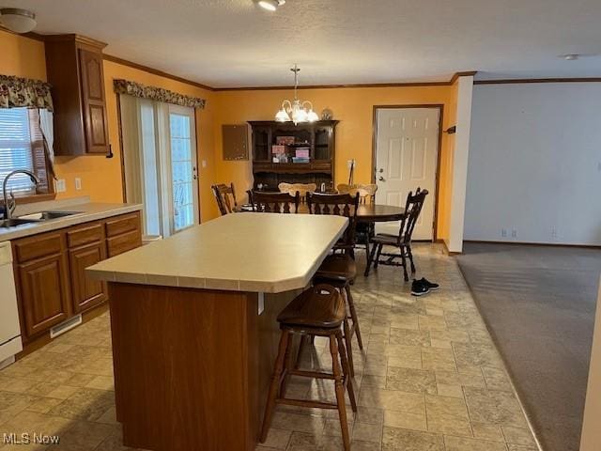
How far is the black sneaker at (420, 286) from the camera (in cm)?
424.2
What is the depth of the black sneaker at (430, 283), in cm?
436.3
